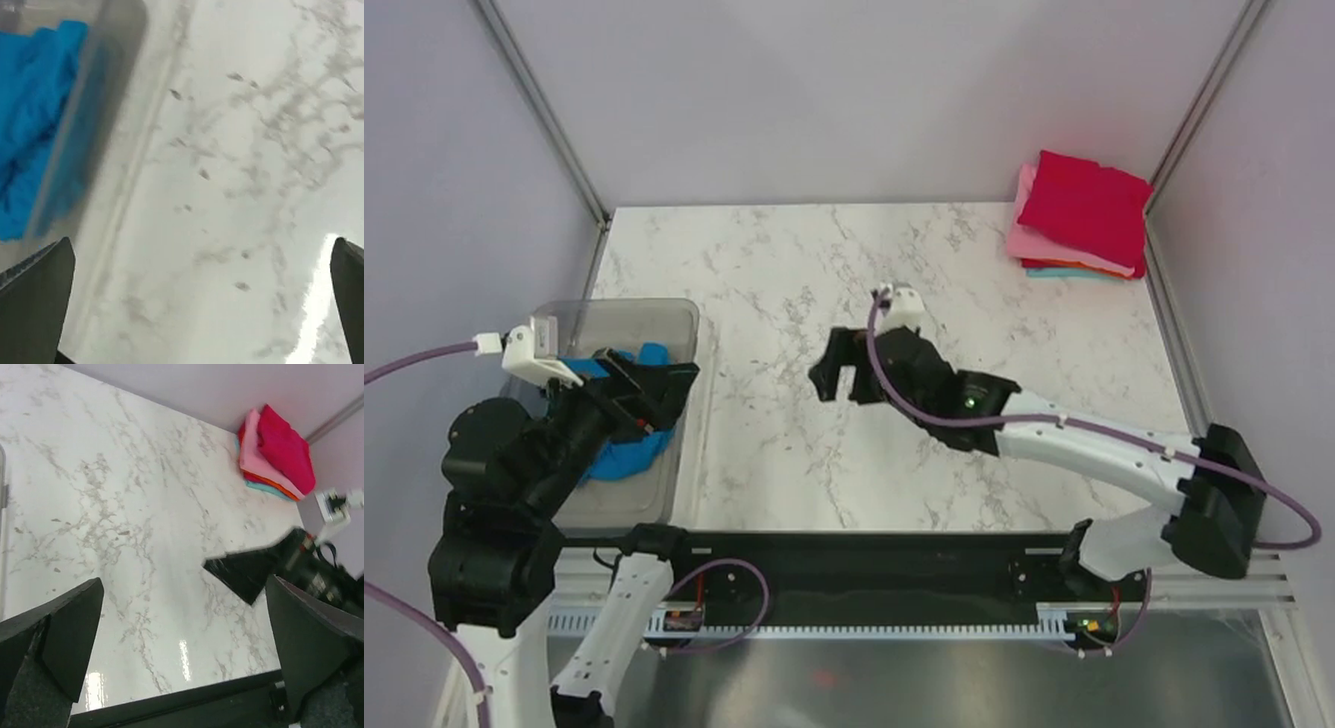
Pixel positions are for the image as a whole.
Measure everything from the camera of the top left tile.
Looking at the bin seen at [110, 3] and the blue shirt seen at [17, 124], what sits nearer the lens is the bin.
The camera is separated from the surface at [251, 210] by 15 in.
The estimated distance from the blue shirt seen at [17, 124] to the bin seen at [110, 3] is 6 in.
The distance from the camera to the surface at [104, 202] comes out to 18 in.
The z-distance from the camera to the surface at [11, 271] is 5 in.
